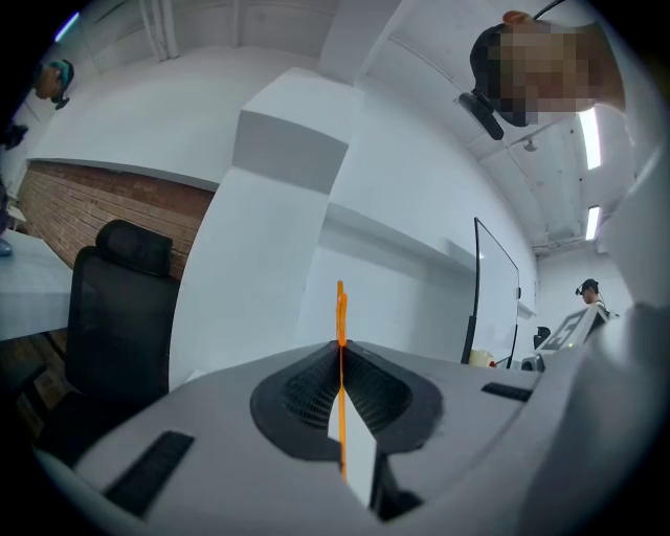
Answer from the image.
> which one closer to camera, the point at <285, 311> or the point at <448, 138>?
point at <285, 311>
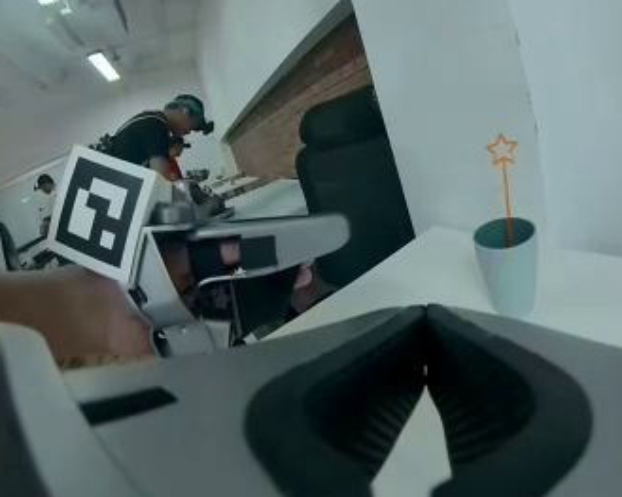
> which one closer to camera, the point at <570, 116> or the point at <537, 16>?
point at <537, 16>
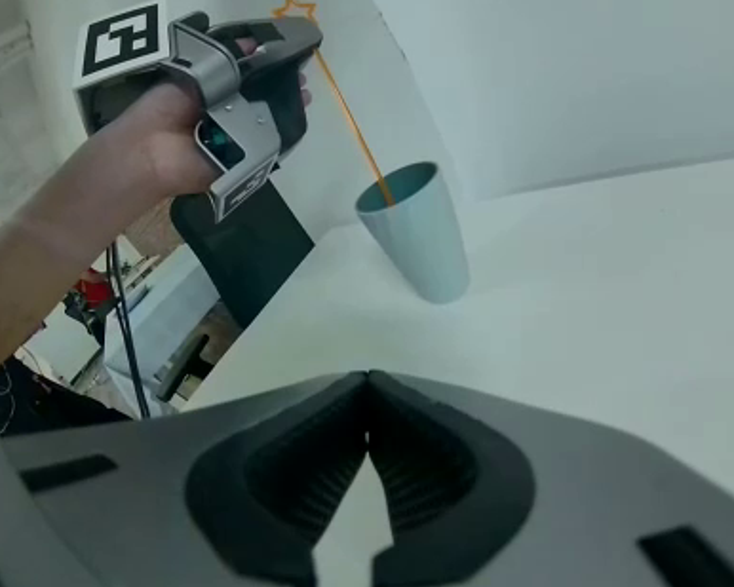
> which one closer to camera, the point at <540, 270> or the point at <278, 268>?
point at <540, 270>
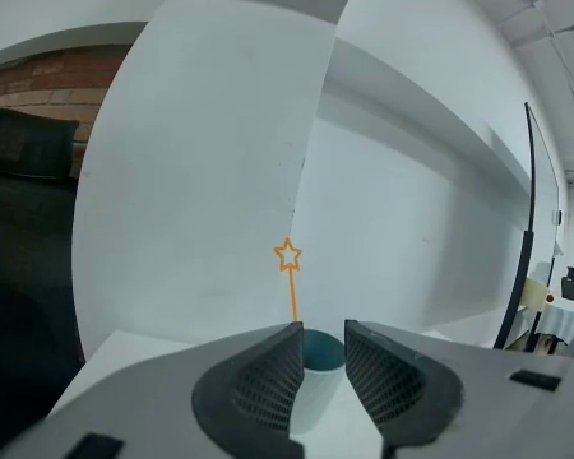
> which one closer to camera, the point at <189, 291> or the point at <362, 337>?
point at <362, 337>
